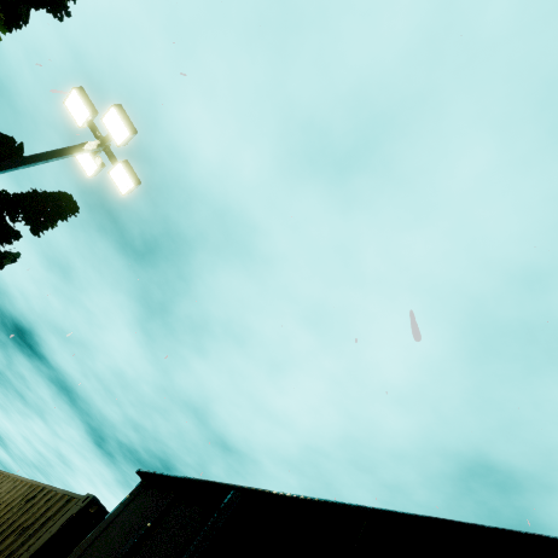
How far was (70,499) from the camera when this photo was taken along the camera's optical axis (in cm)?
476

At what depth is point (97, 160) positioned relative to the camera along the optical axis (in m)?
10.7

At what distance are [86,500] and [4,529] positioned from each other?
5.15 feet

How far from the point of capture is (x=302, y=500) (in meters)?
2.27

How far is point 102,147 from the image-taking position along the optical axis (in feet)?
33.4

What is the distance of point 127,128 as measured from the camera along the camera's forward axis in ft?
30.9

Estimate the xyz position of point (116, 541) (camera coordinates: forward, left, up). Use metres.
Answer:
(2.99, 1.31, -2.13)

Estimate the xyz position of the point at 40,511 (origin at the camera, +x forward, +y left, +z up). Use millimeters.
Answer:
(4922, 3105, -3056)

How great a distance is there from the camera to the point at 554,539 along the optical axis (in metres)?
1.39

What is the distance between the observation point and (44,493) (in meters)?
5.32

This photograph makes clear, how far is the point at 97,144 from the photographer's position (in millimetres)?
10055

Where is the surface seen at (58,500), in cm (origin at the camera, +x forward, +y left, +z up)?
(490, 286, -290)

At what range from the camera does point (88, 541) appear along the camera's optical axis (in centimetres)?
316

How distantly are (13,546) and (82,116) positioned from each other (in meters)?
9.14
